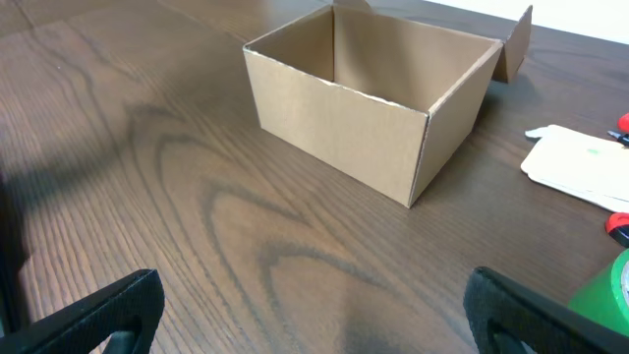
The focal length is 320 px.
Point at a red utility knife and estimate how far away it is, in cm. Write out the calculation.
Position in the image: (616, 225)
Edge pixels: (617, 212), (617, 241)
Span in pixels = 241 - 212 = 29 px
Actual span: about 2.2 cm
Depth = focal length * actual span / span in pixels = 320 * 2.2 / 29 = 24.3 cm
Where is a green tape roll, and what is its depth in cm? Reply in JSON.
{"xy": [600, 303], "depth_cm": 18.1}
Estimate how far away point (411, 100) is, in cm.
37.7
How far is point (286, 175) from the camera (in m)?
0.318
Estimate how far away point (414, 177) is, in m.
0.251
